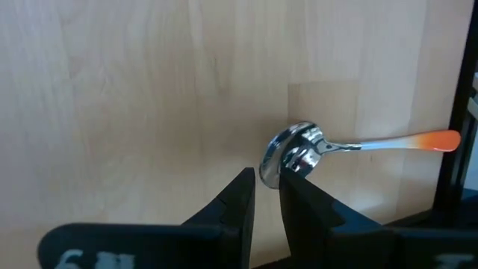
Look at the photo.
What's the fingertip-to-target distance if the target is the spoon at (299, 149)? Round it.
Something like 4cm.
